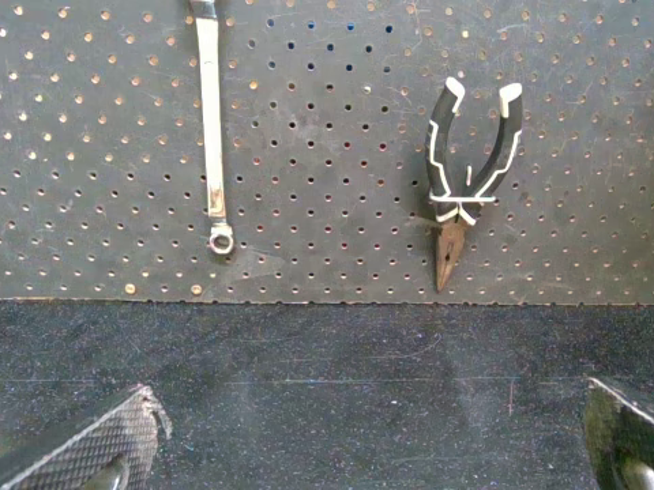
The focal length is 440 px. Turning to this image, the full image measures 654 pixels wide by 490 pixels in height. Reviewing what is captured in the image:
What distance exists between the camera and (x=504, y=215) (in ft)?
1.10

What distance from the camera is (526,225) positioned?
338 mm

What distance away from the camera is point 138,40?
0.29 m

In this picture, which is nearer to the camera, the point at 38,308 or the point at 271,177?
the point at 271,177

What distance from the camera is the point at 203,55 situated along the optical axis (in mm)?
287

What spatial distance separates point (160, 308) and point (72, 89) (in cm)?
16.9

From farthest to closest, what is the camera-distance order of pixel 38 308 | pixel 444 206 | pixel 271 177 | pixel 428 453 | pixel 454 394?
pixel 38 308, pixel 271 177, pixel 444 206, pixel 454 394, pixel 428 453

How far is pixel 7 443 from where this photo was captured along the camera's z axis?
25.8cm

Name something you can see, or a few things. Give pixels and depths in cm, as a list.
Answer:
- pegboard [641,164]: 31.8 cm
- wrench [214,124]: 30.1 cm

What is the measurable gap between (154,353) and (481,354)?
0.23 metres

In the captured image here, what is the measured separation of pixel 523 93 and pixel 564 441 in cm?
23.0

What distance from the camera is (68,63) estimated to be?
0.30 m

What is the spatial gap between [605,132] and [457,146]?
0.364 feet

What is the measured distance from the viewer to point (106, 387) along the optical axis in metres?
0.29

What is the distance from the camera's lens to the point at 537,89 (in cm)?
30.0

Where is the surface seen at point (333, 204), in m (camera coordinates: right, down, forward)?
(0.005, -0.030, 0.335)

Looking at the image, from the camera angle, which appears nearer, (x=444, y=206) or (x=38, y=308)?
(x=444, y=206)

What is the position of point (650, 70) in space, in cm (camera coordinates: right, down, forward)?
(22.8, -12.3, 29.3)
